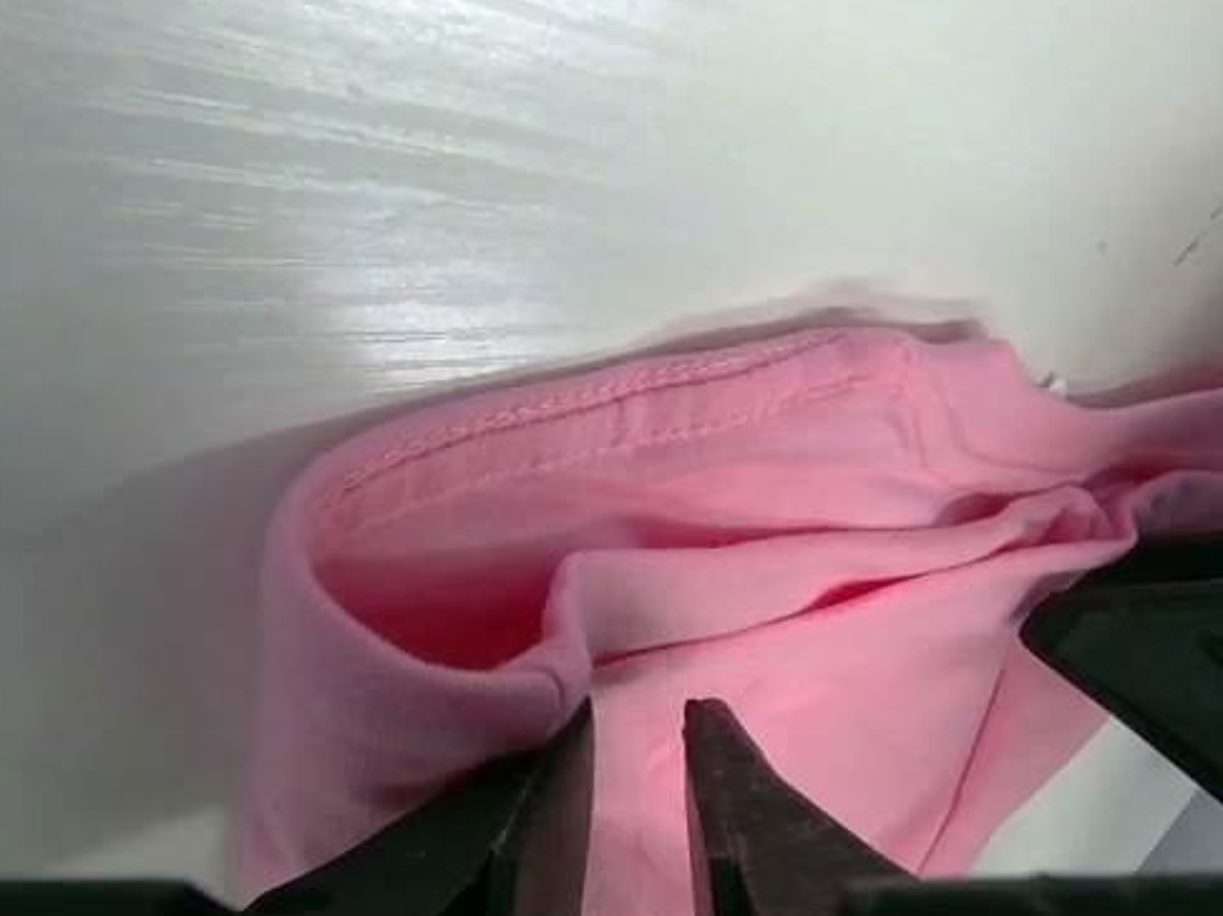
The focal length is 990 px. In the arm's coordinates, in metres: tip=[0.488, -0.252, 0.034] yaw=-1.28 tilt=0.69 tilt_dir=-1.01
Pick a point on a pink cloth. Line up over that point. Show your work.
Pink cloth: at (743, 489)
Spot straight below the gripper: (613, 689)
Error right in the picture ≈ 0.028 m
Error up in the picture ≈ 0.024 m
Picture right, in the arm's axes = (cos(yaw), sin(yaw)) = (cos(-1.28), sin(-1.28)) = (0.287, -0.958)
Picture up, in the arm's axes = (-sin(yaw), cos(yaw)) = (0.958, 0.287)
Move = error right * picture right + error up * picture up = 0.028 * (0.287, -0.958) + 0.024 * (0.958, 0.287) = (0.031, -0.020) m
Target = tip + move = (0.488, -0.252) + (0.031, -0.020) = (0.519, -0.272) m
Length of the move = sqrt(0.031^2 + (-0.020)^2) = 0.037 m
Lined up to begin with (within 0.02 m)? 0.037 >= 0.02, so no
